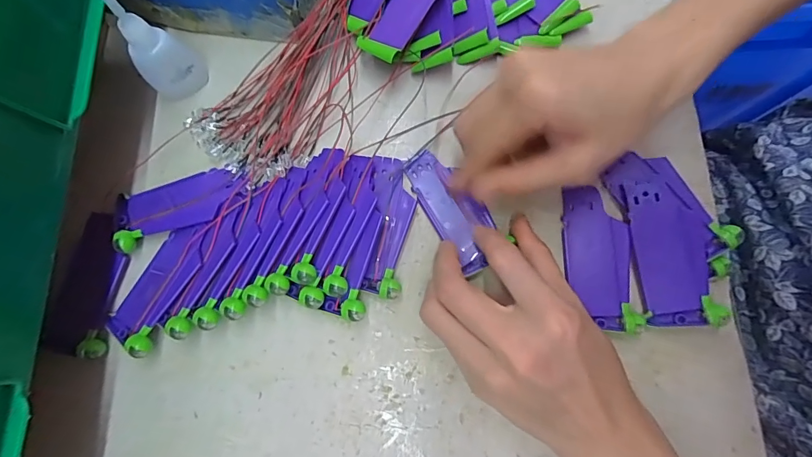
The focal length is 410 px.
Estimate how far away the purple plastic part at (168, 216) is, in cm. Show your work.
Edge pixels: (113, 233), (240, 181)
True size ≈ 9.0 cm
Size in pixels = sqrt((240 - 113)^2 + (233 - 181)^2) = 137 px
Depth = focal length * true size / size in pixels = 410 * 9.0 / 137 = 26.9 cm
